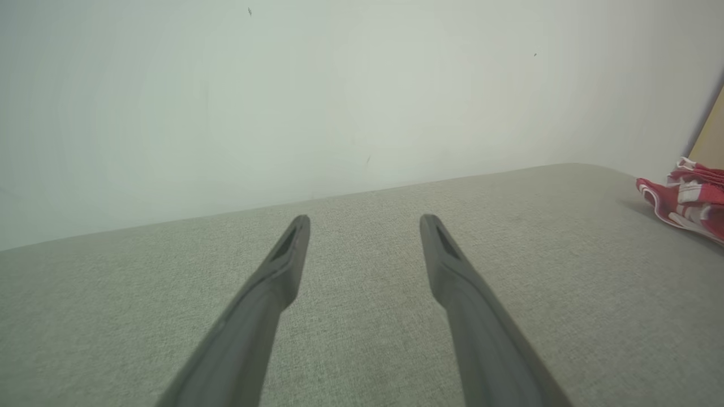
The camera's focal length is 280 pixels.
distant one of point (420, 277), point (63, 192): Point (63, 192).
point (313, 263) distance from viewpoint: 24.9 centimetres.
point (401, 161) depth: 59.6 centimetres.
